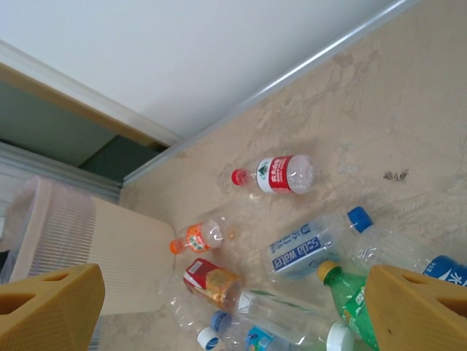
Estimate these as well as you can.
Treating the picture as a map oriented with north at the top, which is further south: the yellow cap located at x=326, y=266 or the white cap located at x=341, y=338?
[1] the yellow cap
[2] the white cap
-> 2
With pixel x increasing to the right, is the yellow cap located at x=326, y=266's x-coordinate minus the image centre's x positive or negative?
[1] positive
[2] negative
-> 1
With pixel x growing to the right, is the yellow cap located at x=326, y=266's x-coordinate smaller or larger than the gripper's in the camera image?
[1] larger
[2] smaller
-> 1
